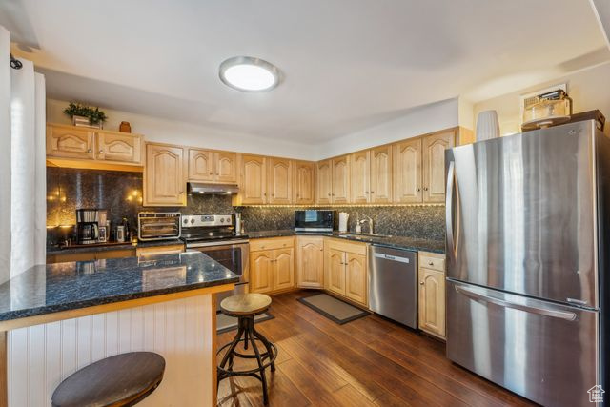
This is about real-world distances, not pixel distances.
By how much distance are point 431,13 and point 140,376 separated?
2336 millimetres

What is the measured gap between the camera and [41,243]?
193 cm

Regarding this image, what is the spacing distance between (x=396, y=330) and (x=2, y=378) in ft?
9.48

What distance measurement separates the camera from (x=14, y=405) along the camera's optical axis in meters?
1.08

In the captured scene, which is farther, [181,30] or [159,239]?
[159,239]

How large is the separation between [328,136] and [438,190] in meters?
2.03

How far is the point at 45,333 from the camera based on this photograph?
1.11 meters

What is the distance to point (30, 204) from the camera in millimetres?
1785

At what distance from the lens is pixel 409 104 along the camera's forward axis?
112 inches

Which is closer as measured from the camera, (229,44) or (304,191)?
(229,44)

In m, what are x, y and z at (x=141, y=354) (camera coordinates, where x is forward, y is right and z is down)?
(1.17, -0.75, 0.69)

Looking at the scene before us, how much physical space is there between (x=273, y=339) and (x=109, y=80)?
286cm

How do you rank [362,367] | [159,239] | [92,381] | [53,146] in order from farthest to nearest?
[159,239] → [53,146] → [362,367] → [92,381]

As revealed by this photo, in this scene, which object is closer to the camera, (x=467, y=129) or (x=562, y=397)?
(x=562, y=397)

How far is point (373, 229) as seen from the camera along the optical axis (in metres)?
3.87

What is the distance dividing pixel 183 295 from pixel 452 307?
81.5 inches

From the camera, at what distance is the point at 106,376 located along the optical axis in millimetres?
1016

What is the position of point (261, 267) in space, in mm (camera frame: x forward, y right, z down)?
(3678, -620, 912)

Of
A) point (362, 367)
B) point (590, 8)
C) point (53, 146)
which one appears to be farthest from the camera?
point (53, 146)

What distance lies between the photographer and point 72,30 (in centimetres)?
167

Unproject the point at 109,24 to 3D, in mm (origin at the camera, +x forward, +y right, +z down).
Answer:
(1613, -1228, -1123)

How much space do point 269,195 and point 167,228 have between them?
1.51 m

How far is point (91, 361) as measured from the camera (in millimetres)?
1163
